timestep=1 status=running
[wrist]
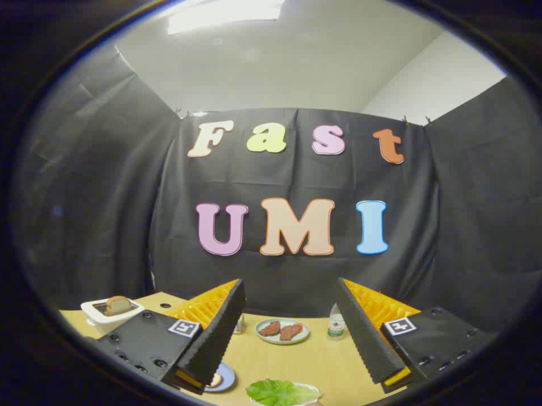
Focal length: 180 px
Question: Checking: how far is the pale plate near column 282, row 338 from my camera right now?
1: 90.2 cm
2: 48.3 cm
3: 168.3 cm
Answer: 2

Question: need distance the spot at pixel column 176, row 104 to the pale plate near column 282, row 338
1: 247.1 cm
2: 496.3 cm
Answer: 1

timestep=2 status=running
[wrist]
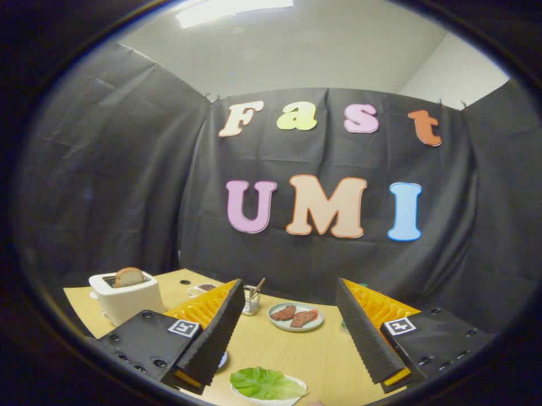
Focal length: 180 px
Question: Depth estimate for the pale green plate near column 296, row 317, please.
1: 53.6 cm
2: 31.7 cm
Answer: 1

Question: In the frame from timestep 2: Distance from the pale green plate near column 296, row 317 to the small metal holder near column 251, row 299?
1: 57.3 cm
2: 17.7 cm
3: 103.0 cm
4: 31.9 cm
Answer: 2

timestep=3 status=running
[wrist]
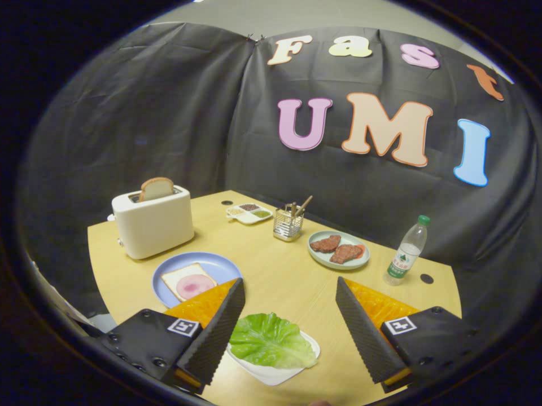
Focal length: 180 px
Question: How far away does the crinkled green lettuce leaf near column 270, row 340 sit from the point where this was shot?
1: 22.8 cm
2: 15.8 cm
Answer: 1

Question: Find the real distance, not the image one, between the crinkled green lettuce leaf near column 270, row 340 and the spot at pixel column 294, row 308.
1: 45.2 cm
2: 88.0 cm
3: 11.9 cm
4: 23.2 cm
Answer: 3

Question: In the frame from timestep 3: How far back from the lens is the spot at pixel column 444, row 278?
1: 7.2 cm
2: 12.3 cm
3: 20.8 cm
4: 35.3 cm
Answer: 4

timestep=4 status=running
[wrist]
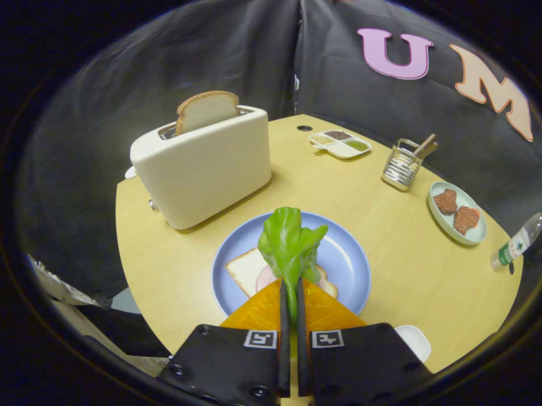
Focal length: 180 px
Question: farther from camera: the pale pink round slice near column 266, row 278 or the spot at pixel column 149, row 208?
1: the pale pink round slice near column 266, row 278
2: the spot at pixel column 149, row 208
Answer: 2

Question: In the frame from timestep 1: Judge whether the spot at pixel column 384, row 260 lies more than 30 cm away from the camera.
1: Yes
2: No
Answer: 1

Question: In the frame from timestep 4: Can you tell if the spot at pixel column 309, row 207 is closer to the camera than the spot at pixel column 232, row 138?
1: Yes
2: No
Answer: 2

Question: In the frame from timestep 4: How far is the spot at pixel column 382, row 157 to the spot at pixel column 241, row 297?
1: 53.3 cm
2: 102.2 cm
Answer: 1

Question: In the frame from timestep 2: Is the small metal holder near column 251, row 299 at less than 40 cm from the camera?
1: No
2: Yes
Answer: 1

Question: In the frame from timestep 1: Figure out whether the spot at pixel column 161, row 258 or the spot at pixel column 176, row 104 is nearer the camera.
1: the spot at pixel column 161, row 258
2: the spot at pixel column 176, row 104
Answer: 1

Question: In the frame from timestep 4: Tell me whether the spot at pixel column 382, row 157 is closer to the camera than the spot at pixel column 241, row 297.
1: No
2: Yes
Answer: 1

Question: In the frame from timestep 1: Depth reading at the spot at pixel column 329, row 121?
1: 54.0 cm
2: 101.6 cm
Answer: 2

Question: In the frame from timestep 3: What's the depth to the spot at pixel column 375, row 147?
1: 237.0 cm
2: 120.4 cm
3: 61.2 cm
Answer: 3

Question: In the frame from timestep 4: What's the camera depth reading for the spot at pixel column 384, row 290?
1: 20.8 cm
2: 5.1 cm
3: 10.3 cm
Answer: 1

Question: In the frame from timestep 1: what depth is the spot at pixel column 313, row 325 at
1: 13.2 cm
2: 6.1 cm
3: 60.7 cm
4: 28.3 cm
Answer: 3

